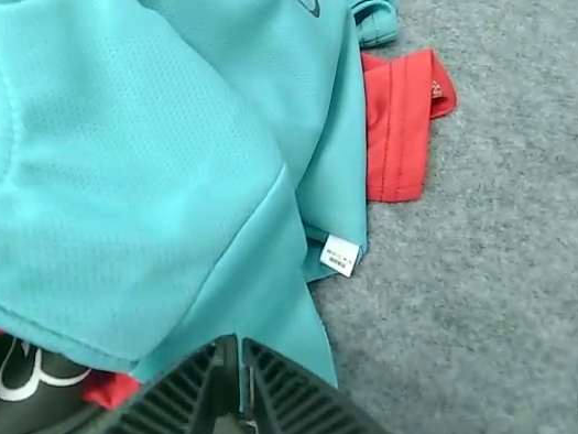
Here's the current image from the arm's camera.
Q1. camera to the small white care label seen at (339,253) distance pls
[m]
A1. It's 0.193m away.

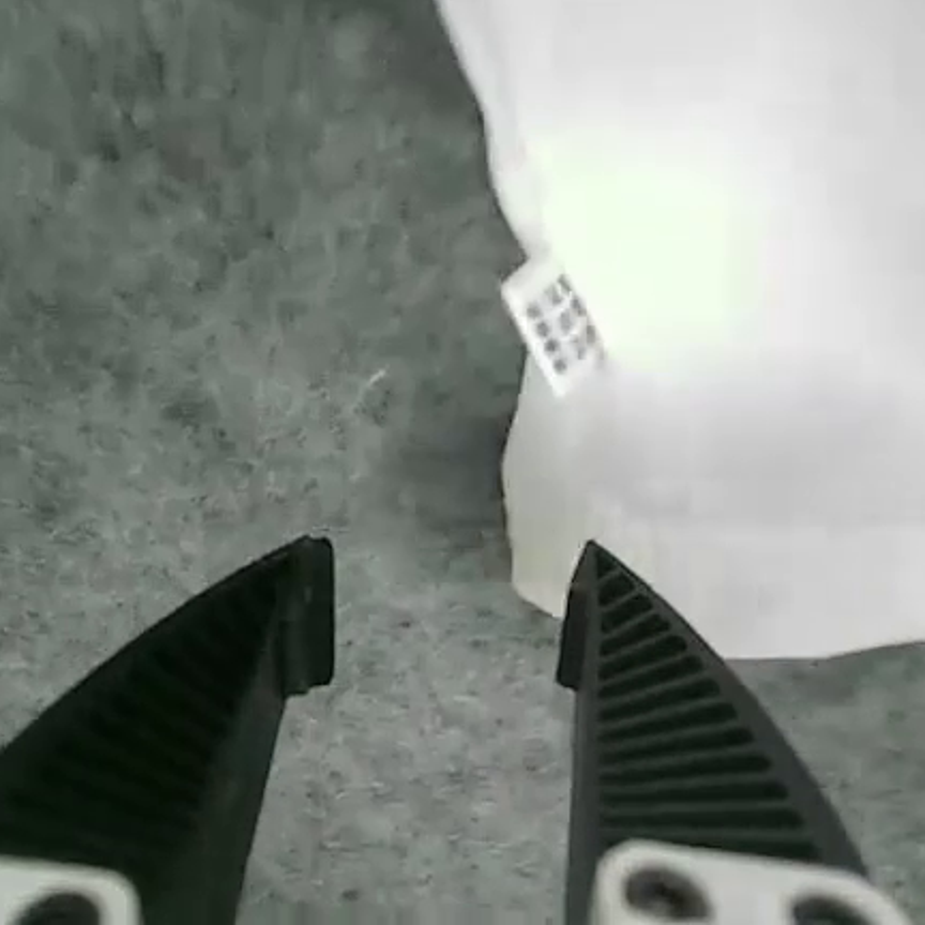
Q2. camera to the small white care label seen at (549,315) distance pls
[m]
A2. It's 0.128m away.

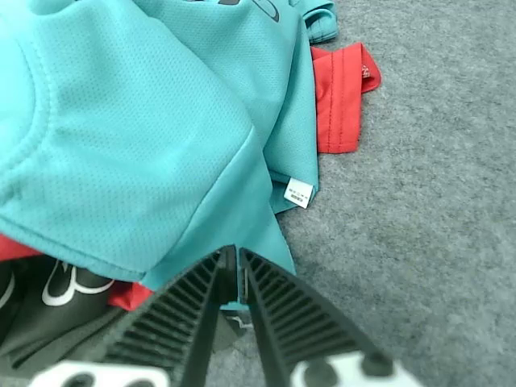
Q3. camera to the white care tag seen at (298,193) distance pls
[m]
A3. It's 0.192m away.

